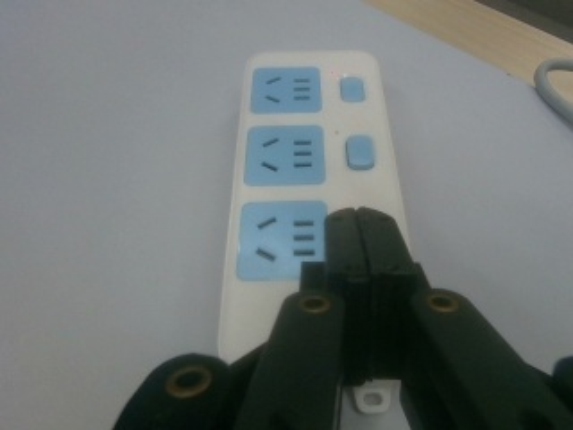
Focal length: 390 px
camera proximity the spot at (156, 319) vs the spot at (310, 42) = spot at (156, 319)
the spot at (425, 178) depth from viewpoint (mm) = 200
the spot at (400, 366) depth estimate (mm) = 79
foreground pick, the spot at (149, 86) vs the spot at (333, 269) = spot at (333, 269)
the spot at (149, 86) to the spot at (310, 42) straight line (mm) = 109
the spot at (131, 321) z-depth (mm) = 170
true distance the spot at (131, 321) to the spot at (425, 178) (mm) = 156
